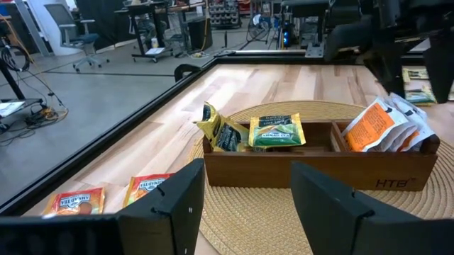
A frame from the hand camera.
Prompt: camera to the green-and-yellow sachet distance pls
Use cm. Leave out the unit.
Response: 27.3

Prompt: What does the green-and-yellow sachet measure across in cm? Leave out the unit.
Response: 6.3

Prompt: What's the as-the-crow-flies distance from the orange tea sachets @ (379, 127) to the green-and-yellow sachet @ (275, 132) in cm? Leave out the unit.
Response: 10.8

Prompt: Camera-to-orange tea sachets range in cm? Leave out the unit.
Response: 24.0

